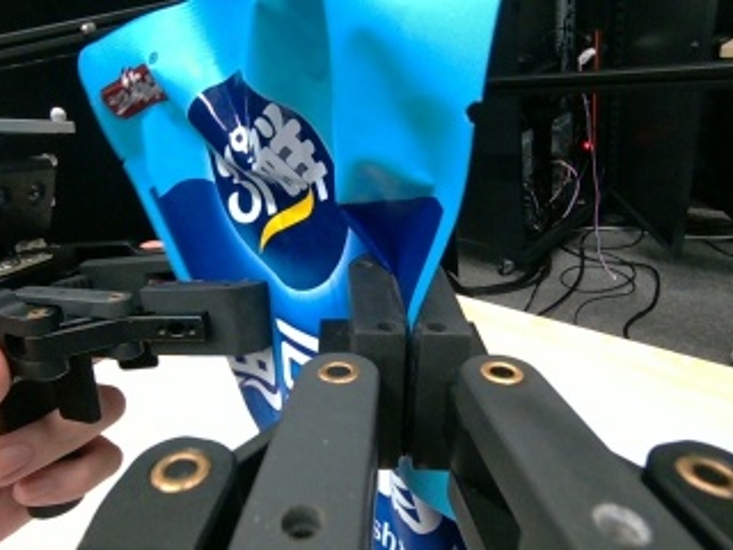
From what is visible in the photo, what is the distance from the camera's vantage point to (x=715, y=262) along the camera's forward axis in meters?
1.60

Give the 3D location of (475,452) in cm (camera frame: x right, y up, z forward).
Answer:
(1.6, -2.6, 7.3)

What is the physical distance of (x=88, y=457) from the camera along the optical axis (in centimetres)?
21.0

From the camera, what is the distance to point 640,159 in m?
1.59

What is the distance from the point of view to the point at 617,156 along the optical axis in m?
1.75

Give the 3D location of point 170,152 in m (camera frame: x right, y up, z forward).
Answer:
(-0.056, 0.035, 0.140)

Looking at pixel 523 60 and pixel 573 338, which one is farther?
pixel 523 60

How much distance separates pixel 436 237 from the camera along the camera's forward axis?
8.8 cm

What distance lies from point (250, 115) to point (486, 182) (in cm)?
157.2

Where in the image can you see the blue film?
(321, 147)

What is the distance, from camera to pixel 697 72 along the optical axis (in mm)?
905

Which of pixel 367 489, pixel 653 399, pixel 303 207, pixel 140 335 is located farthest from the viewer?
pixel 653 399

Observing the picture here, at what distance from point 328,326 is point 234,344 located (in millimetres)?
61

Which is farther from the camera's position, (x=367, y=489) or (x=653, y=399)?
(x=653, y=399)

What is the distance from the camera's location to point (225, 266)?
15.4 centimetres

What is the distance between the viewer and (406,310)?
0.297ft

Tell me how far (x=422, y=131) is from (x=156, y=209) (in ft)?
0.34

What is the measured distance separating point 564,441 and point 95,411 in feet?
0.58
